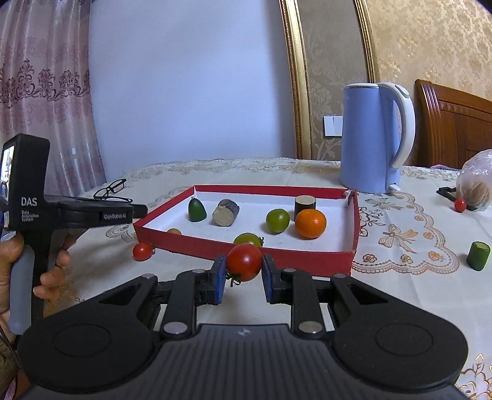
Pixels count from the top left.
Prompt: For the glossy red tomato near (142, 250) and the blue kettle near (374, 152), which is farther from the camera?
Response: The farther one is the blue kettle.

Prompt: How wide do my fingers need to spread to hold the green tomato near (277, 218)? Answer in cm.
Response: Approximately 3.4 cm.

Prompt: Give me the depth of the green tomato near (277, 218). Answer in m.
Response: I'd estimate 0.321 m.

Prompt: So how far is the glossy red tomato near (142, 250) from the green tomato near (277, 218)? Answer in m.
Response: Around 0.196 m.

